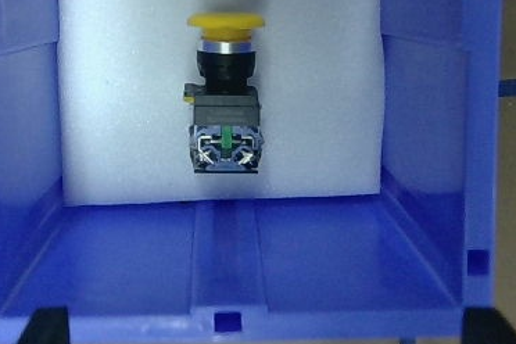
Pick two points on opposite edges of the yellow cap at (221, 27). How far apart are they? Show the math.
Actual size ≈ 3.0 cm
Endpoints: (199, 27), (261, 27)
Size in the image = 261 - 199 = 62 px
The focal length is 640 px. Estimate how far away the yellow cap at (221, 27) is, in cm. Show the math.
Distance = focal length × actual size / size in the image = 640 × 3.0 / 62 = 31.0 cm
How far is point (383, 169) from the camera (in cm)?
34.2
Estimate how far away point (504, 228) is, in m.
0.386
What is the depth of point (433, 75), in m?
0.266
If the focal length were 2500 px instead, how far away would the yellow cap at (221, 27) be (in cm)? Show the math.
Distance = focal length × actual size / size in the image = 2500 × 3.0 / 62 = 121.0 cm
